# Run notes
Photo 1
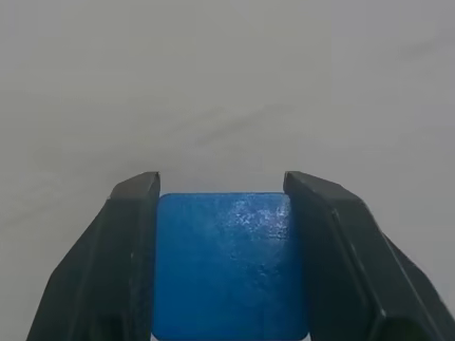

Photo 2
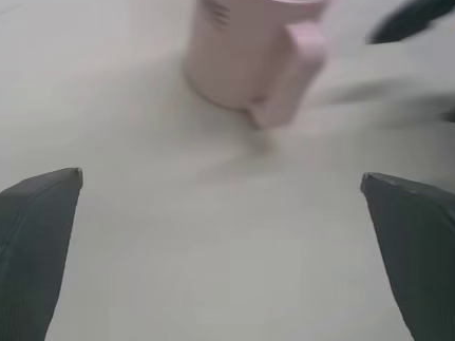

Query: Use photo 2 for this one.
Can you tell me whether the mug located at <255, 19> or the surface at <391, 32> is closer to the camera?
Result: mug located at <255, 19>
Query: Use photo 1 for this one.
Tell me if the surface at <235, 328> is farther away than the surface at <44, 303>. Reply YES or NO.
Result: YES
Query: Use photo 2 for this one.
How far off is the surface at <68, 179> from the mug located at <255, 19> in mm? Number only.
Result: 161
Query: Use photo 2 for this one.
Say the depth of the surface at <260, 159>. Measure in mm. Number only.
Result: 260
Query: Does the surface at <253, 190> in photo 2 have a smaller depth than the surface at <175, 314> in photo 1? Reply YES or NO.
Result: NO
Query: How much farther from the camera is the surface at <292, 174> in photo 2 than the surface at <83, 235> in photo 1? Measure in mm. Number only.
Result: 185
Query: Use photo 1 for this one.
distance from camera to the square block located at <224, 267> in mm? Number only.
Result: 87
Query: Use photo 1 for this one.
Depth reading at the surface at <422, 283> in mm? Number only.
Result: 67
